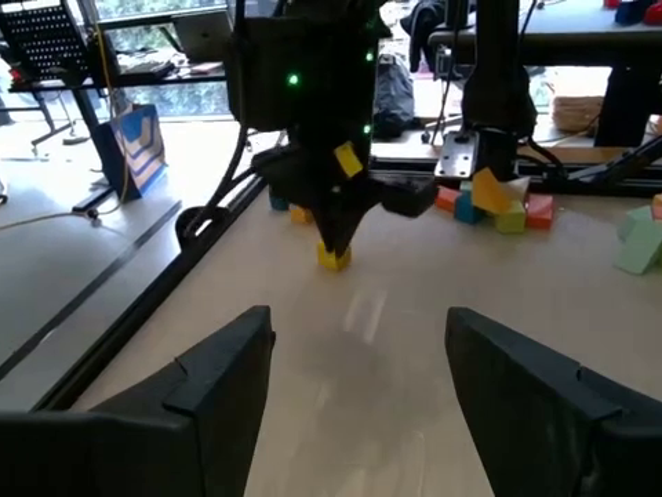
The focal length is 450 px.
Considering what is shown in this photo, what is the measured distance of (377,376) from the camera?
409 millimetres

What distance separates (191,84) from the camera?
2.00 metres

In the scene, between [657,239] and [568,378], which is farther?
[657,239]

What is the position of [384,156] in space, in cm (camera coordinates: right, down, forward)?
(9.0, -15.8, 78.2)

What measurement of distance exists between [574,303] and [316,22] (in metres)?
0.36

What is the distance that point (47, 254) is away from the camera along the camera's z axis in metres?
2.41

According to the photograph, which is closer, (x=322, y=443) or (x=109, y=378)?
(x=322, y=443)

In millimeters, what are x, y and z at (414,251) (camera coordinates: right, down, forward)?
(102, 5, 562)

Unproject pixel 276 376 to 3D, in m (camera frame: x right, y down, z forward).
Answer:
(-0.052, 0.120, 0.418)

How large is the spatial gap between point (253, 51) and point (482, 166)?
17.38 inches

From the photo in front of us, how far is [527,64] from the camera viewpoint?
89.0 centimetres

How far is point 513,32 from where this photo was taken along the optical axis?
0.54m

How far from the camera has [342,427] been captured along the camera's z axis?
0.37 m

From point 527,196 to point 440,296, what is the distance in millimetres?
215

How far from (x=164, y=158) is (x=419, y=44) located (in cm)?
191.0

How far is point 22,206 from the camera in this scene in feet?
9.68

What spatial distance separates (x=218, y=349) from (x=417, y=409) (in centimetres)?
33.3

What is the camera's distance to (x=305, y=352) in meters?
0.44

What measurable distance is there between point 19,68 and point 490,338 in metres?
2.83

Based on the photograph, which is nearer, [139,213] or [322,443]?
[322,443]

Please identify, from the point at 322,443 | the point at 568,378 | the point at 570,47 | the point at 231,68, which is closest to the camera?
the point at 568,378

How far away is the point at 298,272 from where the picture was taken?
547 mm

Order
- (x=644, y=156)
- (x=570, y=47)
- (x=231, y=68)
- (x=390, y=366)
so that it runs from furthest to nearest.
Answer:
(x=570, y=47)
(x=644, y=156)
(x=390, y=366)
(x=231, y=68)
